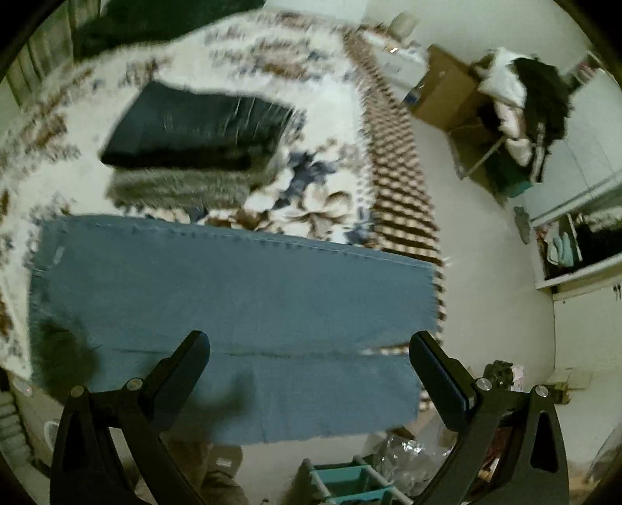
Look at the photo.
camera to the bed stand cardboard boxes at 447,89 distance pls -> 40.9 in.
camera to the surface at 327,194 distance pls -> 13.4 in.
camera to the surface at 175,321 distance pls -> 9.6 in.
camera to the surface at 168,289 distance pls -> 9.8 in.
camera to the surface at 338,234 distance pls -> 13.0 in.
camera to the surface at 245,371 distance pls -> 9.9 in.
